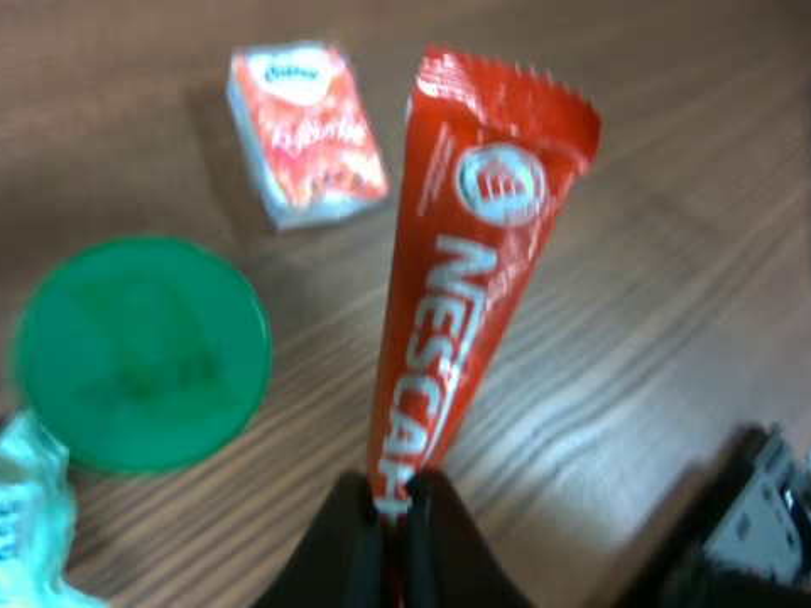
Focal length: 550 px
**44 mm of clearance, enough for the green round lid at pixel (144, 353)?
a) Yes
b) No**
b)

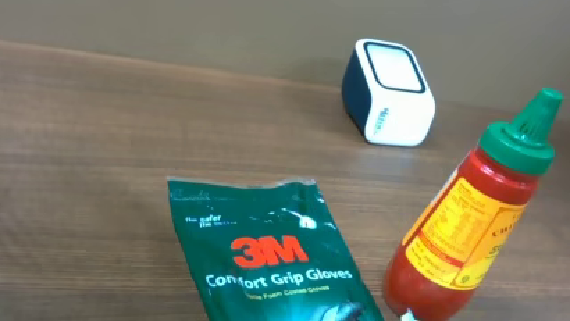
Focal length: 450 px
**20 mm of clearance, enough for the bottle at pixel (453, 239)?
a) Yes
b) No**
b)

